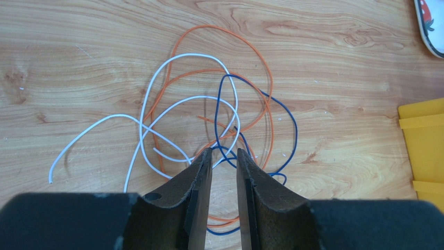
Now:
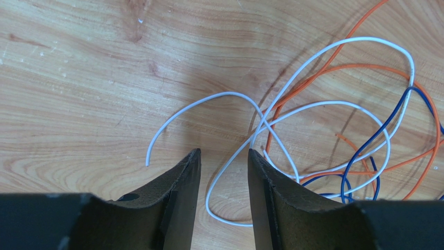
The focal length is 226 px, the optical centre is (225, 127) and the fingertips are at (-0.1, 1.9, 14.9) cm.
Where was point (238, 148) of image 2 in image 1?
[133, 155]
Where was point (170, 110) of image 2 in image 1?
[65, 144]
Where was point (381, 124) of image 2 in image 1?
[227, 103]
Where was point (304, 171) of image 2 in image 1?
[194, 154]
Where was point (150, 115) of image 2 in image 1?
[48, 154]
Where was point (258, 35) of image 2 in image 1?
[116, 74]
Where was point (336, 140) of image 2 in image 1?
[204, 123]
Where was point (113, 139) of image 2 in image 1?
[17, 187]
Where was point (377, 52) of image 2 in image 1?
[198, 63]
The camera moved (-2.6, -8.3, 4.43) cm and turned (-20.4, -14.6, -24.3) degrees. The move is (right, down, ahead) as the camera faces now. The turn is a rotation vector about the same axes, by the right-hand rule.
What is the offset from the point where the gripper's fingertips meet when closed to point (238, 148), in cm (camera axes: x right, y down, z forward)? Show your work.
Same point in image 1: (133, 155)
Lens distortion: small
Corrected for the turn = (133, 155) rotated by (20.4, 14.6, 24.3) degrees = (205, 48)
Disparity in y = 48 − 148 = -100 px
Pixels from centre = 48 − 127 = -79 px
Depth = (focal length × move down − pixels from centre × move ahead) ÷ disparity = (226 × (-8.3) − (-79) × 4.43) ÷ (-100) = (-1875.8 − (-349.97)) ÷ (-100) = -1525.83 ÷ (-100) = 15.3 cm
Right of the camera = (x − centre x) × depth ÷ focal length = (238 − 225) × 15.3 ÷ 226 = 0.9 cm
Down from the camera = (y − centre y) × depth ÷ focal length = (148 − 127) × 15.3 ÷ 226 = 1.4 cm
From the fingertips = (right, down, depth) − fingertips = (0.9, 1.4, 15.3) − (-0.1, 1.9, 14.9) = (1.0, -0.5, 0.4) cm
Between the fingers? maybe
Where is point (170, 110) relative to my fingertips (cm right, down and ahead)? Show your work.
Same point in image 1: (65, 144)
Lens distortion: small
Corrected for the turn = (65, 144) rotated by (20.4, 14.6, 24.3) degrees = (152, 13)
Disparity in y = 13 − 110 = -97 px
Pixels from centre = 13 − 127 = -114 px
Depth = (focal length × move down − pixels from centre × move ahead) ÷ disparity = (226 × (-8.3) − (-114) × 4.43) ÷ (-97) = (-1875.8 − (-505.02)) ÷ (-97) = -1370.78 ÷ (-97) = 14.1 cm
Right of the camera = (x − centre x) × depth ÷ focal length = (170 − 225) × 14.1 ÷ 226 = -3.4 cm
Down from the camera = (y − centre y) × depth ÷ focal length = (110 − 127) × 14.1 ÷ 226 = -1.1 cm
From the fingertips = (right, down, depth) − fingertips = (-3.4, -1.1, 14.1) − (-0.1, 1.9, 14.9) = (-3.3, -3.0, -0.8) cm
Between the fingers? no
